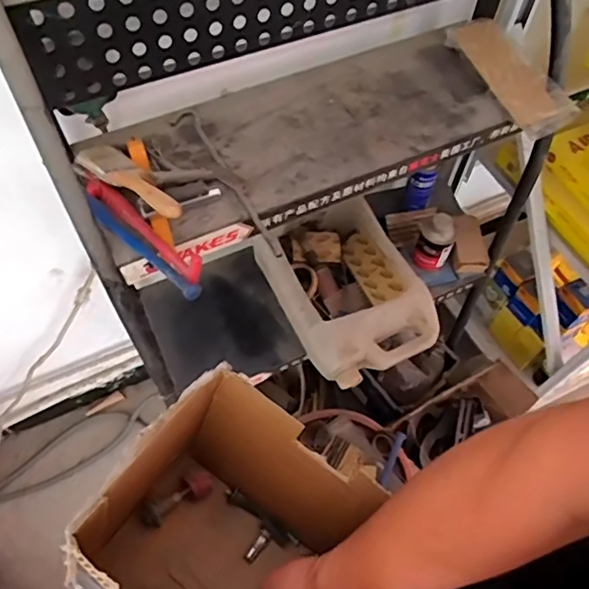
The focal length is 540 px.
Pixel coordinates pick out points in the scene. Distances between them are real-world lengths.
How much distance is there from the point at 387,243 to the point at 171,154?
42.6 cm

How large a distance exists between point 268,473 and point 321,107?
492 millimetres

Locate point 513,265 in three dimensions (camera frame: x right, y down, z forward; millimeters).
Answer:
(503, -67, 1241)

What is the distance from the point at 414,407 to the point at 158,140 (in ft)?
2.730

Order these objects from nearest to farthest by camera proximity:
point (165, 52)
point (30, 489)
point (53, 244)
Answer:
1. point (165, 52)
2. point (53, 244)
3. point (30, 489)

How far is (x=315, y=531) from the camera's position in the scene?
0.570 metres

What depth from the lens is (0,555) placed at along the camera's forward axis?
1208 mm

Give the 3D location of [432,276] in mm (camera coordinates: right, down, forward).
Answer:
(261, -34, 1022)

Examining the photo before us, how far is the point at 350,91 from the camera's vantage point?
773 millimetres

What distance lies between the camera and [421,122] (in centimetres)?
74.6

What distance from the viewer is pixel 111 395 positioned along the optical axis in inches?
54.90

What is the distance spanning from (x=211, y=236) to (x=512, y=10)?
2.068ft

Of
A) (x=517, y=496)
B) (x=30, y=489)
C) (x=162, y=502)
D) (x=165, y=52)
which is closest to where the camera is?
(x=517, y=496)

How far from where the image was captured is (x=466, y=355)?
1.377 metres

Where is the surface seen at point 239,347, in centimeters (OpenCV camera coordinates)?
(-10.0, 9.5, 97.3)

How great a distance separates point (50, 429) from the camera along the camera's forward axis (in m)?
1.367

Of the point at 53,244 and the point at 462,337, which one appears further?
the point at 462,337

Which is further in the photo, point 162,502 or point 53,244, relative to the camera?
point 53,244

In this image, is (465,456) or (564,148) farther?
(564,148)

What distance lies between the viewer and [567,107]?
727mm

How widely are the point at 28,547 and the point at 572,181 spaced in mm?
1365

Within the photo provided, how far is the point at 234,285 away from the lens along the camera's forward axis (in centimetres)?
103.2

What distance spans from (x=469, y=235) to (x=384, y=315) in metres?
0.273
